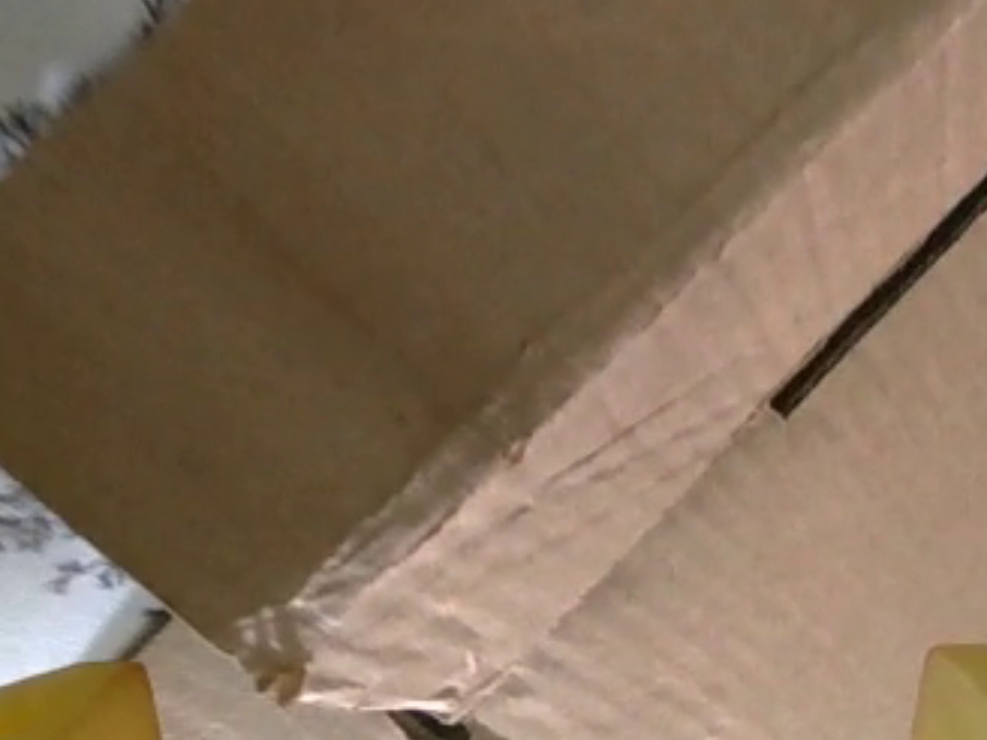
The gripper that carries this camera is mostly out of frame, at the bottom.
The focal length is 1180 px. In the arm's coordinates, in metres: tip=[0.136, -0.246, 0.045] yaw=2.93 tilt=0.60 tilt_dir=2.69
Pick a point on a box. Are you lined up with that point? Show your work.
Box: pixel (765, 209)
Where the gripper would land if it went straight down: (444, 594)
Gap right in the image ≈ 0.029 m
Gap up in the image ≈ 0.032 m
Image right, in the arm's axes = (cos(yaw), sin(yaw)) = (cos(2.93), sin(2.93)) = (-0.978, 0.210)
Image up, in the arm's axes = (-sin(yaw), cos(yaw)) = (-0.210, -0.978)
Move = gap right × image right + gap up × image up = 0.029 × (-0.978, 0.210) + 0.032 × (-0.210, -0.978) = (-0.035, -0.025) m
New position = tip + move = (0.136, -0.246) + (-0.035, -0.025) = (0.101, -0.271) m
Length of the move = √((-0.035)² + (-0.025)²) = 0.043 m
Lined up (within 0.02 m)? 0.043 ≥ 0.02, so no
